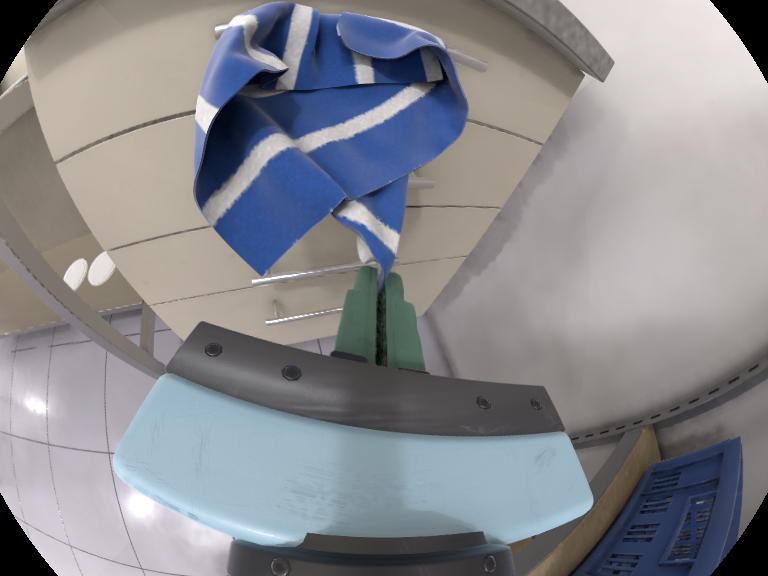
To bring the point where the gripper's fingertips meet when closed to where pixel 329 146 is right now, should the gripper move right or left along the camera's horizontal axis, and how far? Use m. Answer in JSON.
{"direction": "left", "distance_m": 0.025}

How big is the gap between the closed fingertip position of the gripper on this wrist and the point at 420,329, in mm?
758

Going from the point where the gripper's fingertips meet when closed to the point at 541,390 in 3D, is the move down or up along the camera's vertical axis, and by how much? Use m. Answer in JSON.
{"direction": "down", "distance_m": 0.037}

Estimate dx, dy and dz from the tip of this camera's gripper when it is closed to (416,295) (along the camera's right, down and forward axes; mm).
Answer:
(79, 20, 447)

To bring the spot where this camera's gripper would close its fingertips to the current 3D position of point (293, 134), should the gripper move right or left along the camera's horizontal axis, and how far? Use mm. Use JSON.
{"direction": "left", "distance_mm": 45}

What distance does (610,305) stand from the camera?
33.0cm

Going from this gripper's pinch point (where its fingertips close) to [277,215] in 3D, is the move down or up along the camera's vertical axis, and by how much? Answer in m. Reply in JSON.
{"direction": "up", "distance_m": 0.034}

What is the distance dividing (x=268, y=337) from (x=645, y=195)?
2.476 feet

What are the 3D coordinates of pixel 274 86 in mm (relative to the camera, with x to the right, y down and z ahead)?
(-64, -117, 111)

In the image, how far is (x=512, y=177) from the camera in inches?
13.58

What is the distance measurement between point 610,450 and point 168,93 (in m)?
0.799

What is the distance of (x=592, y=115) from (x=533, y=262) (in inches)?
12.62

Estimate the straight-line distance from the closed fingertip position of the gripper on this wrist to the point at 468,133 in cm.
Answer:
22.9

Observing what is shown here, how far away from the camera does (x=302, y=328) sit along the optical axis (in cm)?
54.8

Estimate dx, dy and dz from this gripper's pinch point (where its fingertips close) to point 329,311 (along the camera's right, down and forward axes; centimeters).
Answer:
(-8.7, 4.2, 27.7)

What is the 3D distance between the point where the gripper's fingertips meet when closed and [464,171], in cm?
24.4

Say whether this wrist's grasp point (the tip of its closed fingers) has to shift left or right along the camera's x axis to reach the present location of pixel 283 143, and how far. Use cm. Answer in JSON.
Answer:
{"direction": "left", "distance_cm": 4.3}

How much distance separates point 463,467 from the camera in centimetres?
4.4

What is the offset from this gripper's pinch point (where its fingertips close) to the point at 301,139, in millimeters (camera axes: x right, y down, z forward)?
(-40, -78, -32)

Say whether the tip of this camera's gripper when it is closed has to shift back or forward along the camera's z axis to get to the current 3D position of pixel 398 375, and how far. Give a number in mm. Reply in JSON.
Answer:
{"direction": "back", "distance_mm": 87}
